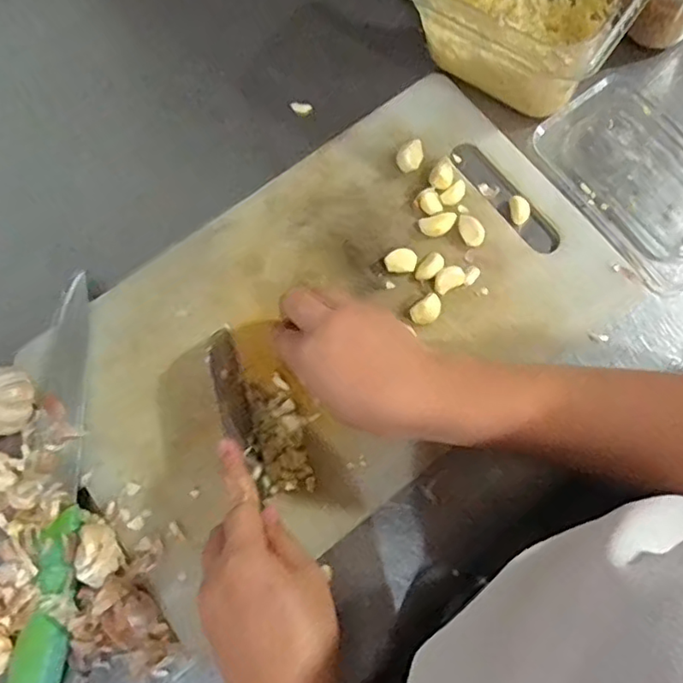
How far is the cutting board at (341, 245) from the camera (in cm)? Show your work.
Endpoints: (101, 503), (538, 169)
Physical size ≈ 40.0 cm
Apparent size = √((538 - 101)² + (503 - 169)²) = 550 px
Focal length ≈ 600 px
Depth = focal length · physical size / apparent size = 600 · 40.0 / 550 = 43.6 cm
